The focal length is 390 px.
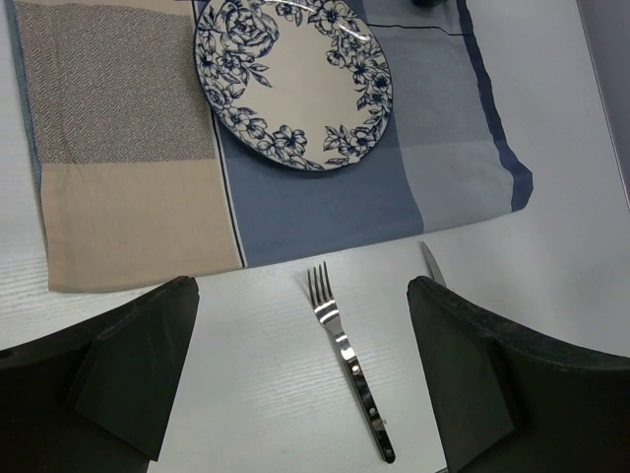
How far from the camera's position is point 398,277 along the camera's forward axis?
426 mm

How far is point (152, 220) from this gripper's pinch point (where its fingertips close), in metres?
0.232

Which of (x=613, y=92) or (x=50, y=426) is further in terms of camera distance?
(x=613, y=92)

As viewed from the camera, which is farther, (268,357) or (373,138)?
(373,138)

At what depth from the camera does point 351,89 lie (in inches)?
16.98

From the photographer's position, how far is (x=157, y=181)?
339 mm

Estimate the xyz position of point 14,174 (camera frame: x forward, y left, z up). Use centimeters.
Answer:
(29.9, 23.8, 5.3)

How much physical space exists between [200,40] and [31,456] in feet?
1.213

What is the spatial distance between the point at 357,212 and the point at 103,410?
1.139ft

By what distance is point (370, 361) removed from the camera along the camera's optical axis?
397 millimetres

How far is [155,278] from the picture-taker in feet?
1.070

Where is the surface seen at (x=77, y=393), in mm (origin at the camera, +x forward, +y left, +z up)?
(77, 48, -30)

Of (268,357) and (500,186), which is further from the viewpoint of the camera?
(500,186)

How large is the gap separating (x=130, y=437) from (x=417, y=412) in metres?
0.373

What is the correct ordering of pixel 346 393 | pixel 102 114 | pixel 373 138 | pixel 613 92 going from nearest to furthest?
pixel 102 114, pixel 346 393, pixel 373 138, pixel 613 92

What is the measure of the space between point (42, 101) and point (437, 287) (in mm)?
347

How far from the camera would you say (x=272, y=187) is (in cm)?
38.0

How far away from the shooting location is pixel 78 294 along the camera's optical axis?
0.303 m

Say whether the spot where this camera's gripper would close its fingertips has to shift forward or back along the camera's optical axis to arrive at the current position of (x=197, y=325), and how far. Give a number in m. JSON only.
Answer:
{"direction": "forward", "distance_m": 0.186}

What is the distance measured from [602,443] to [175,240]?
1.079ft

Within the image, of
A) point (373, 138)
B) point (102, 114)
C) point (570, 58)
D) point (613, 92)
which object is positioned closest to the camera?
point (102, 114)

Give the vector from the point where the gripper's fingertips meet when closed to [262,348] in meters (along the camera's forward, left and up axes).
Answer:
(0.205, 0.045, -0.082)

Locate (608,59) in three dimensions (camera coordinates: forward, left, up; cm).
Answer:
(68.0, -51.9, 32.5)

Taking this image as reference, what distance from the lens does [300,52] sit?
0.413 meters

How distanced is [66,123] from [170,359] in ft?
0.934

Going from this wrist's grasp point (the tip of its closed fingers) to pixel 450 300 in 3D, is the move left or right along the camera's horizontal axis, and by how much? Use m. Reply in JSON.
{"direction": "right", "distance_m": 0.045}

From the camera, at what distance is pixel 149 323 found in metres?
0.109
